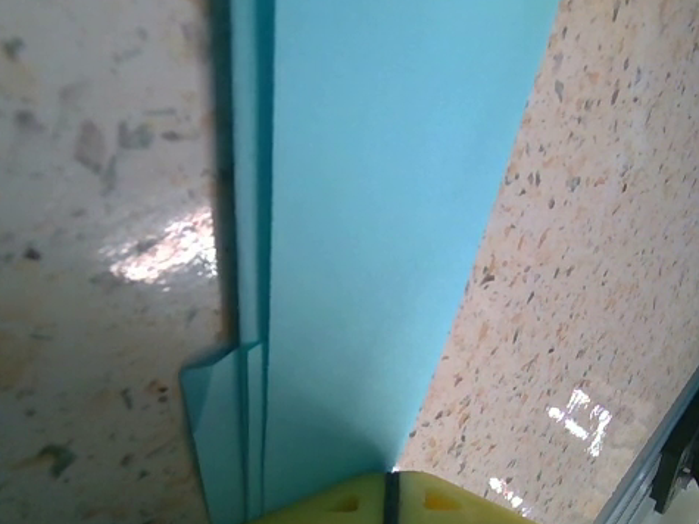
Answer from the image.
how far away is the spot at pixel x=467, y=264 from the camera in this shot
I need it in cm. 9 cm.
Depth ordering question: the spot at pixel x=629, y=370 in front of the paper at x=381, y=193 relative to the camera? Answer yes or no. No.
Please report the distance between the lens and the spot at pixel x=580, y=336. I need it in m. 0.14 m.
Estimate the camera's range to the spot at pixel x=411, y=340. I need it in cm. 8 cm.
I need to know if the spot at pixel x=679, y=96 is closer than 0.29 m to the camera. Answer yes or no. Yes.
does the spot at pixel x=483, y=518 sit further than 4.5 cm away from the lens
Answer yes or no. Yes.
